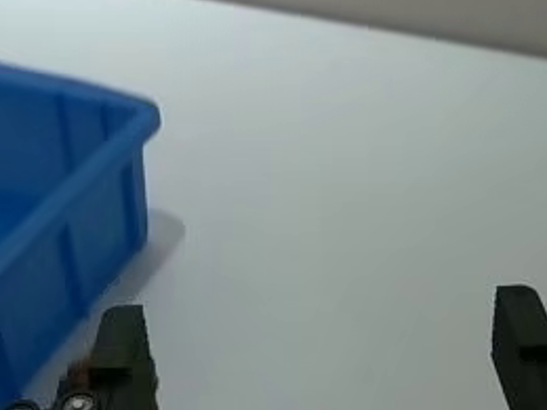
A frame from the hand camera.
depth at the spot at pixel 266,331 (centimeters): 36.5
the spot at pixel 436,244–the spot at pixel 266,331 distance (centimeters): 9.9
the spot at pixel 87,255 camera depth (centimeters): 35.6
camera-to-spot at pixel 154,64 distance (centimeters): 55.0
